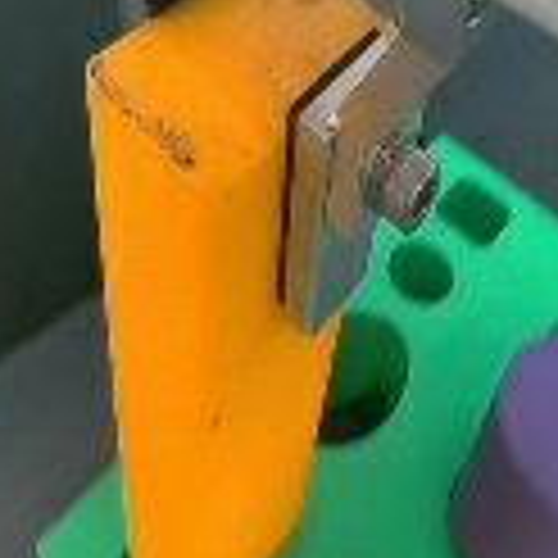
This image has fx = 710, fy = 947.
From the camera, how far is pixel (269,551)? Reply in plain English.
Pixel (269,551) sits 21.5cm from the camera.
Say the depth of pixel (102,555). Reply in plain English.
The scene depth at pixel (102,555) is 21.3cm.
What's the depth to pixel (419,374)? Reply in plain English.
In camera coordinates, pixel (419,374) has a depth of 26.2cm.
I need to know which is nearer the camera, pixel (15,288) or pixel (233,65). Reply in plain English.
Of pixel (15,288) and pixel (233,65), the lower depth value goes to pixel (233,65).
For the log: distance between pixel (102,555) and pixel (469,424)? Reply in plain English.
The segment joining pixel (102,555) and pixel (469,424) has a length of 13.1cm.
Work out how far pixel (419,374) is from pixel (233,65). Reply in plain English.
A string stretched from pixel (419,374) to pixel (233,65) would measure 15.8cm.
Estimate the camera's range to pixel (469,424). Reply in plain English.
The distance between the lens and pixel (469,424) is 25.3cm.
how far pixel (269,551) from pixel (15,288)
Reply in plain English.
Between pixel (269,551) and pixel (15,288), the distance is 15.4cm.
